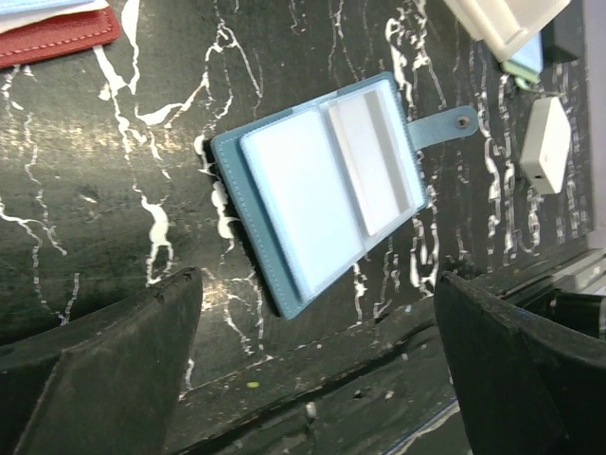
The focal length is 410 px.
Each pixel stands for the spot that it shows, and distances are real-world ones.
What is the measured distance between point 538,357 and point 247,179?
0.16 meters

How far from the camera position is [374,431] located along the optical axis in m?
0.28

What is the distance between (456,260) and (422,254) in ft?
0.18

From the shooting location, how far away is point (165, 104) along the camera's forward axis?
190mm

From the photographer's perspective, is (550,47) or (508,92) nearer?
(508,92)

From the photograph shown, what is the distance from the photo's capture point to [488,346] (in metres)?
0.10

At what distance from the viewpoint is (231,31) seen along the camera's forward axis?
0.21m

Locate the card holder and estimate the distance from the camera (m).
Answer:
(308, 204), 0.230 m

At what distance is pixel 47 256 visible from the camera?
0.16 metres

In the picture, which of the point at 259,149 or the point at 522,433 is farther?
the point at 259,149

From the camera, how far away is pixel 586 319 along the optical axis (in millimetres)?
447

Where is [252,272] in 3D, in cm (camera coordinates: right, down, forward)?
(-2.7, 2.4, 21.8)

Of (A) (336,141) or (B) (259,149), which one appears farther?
(A) (336,141)

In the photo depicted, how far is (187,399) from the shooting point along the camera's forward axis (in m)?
0.20

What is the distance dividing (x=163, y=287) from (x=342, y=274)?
154mm

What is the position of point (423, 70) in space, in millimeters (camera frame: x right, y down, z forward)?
(98, -127, 328)

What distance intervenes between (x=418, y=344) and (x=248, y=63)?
243 mm

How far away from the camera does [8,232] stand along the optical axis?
0.497 ft
